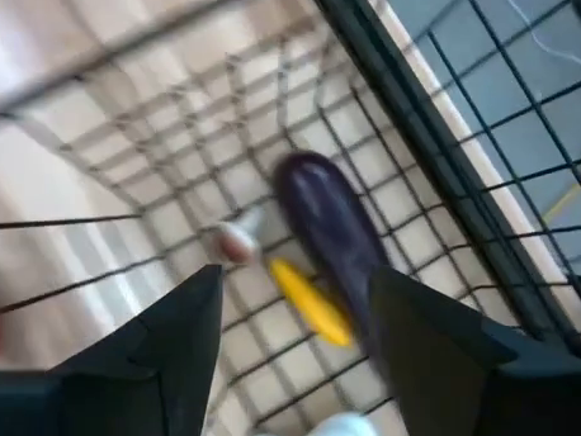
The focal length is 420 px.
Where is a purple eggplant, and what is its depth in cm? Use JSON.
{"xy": [320, 202], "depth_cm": 21.6}
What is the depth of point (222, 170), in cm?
25.1
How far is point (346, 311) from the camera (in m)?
0.229
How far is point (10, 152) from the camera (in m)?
0.244
